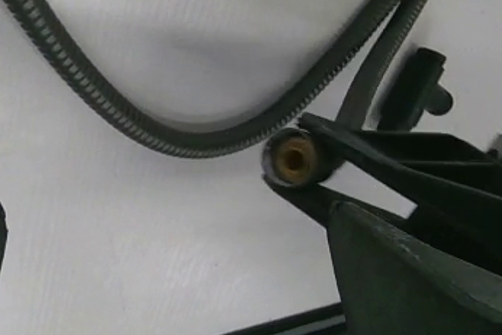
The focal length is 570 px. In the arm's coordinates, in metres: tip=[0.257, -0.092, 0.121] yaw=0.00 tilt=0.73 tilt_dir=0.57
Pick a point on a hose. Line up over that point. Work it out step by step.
Hose: pixel (183, 144)
Where the gripper would land: (7, 84)
Error right in the image ~ 0.080 m
Error up in the image ~ -0.048 m
Image right, in the arm's axes = (cos(yaw), sin(yaw)) = (cos(0.00), sin(0.00)) = (1.000, 0.000)
Image up, in the arm's axes = (-sin(yaw), cos(yaw)) = (0.000, 1.000)
Move = error right * image right + error up * image up = 0.080 * (1.000, 0.000) + (-0.048) * (0.000, 1.000) = (0.080, -0.048) m
Goal = tip + move = (0.257, -0.092) + (0.080, -0.048) = (0.337, -0.140) m
Length of the move = sqrt(0.080**2 + (-0.048)**2) = 0.093 m
Lined up to begin with (within 0.02 m)? 0.093 >= 0.02, so no
